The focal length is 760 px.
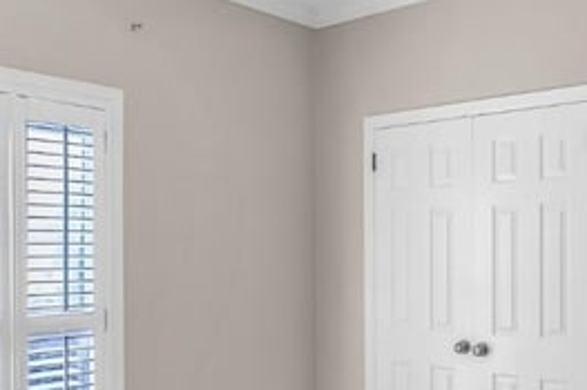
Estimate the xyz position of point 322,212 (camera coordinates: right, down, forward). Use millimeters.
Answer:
(178, 107, 4336)

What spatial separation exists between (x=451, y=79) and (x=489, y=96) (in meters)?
0.25

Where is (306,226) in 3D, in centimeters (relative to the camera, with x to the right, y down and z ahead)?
(9, 18, 433)

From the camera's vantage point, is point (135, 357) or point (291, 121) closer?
point (135, 357)

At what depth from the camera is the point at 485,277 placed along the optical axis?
3501mm

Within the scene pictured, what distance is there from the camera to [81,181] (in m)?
3.39

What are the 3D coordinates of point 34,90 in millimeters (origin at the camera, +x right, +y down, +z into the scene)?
(-995, -401, 3269)

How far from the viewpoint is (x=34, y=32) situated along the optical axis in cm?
334

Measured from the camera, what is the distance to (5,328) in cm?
309

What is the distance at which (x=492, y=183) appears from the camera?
3.50 metres

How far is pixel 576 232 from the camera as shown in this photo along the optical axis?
316 cm

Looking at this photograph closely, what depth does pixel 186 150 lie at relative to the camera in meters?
3.79

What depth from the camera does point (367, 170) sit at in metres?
4.09

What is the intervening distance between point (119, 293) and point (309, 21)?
1887 millimetres

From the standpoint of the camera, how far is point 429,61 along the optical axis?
12.6 ft

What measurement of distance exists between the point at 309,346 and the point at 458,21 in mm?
1946

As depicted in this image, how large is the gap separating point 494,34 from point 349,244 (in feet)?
4.49

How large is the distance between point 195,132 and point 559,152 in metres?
1.74

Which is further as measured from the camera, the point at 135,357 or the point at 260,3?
the point at 260,3

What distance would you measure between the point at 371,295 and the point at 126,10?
1813 mm
